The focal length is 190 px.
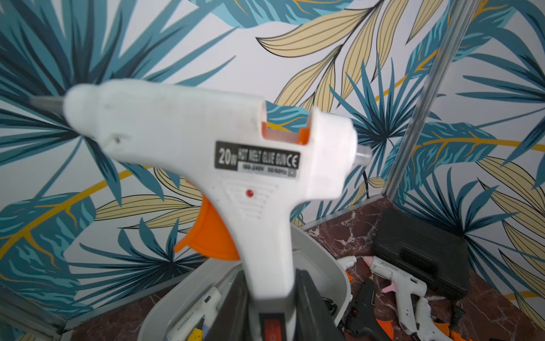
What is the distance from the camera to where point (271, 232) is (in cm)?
7.2

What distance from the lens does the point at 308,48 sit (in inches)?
16.75

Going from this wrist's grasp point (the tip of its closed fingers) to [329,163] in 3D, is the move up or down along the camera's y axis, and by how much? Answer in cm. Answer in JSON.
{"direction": "up", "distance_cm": 5.2}

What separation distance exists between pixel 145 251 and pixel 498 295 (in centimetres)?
99.8

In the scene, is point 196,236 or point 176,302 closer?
point 196,236

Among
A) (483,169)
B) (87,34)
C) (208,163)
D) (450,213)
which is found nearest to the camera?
(208,163)

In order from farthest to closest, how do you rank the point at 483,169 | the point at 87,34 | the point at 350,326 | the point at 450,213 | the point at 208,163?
the point at 450,213 > the point at 483,169 > the point at 350,326 > the point at 87,34 > the point at 208,163

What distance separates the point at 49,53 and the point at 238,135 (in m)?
0.402

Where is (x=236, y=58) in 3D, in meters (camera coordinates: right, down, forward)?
(-0.071, -0.206, 0.378)

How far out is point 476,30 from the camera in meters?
0.500

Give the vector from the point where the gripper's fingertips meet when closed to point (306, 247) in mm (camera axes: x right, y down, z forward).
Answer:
(108, 181, 509)

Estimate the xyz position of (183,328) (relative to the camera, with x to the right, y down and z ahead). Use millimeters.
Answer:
(-214, 359, 459)

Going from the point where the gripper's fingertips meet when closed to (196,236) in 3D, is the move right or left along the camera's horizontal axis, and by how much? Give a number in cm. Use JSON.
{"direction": "left", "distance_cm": 3.3}

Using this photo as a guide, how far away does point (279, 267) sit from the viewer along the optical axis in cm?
7.5

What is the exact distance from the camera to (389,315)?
509 mm

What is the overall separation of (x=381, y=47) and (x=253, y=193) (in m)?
0.600

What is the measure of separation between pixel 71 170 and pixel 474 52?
0.984m

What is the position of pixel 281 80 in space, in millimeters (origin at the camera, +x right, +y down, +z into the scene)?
(21, -191, 437)

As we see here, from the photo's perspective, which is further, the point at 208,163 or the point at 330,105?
the point at 330,105

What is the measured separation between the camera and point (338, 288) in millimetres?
514

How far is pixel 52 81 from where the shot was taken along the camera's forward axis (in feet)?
0.951

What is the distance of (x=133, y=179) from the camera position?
1.357 feet

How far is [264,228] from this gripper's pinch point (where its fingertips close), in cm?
3.8

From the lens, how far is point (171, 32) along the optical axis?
0.319 metres

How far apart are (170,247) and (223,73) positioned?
18.25 inches

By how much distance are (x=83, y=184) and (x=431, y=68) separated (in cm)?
95.4
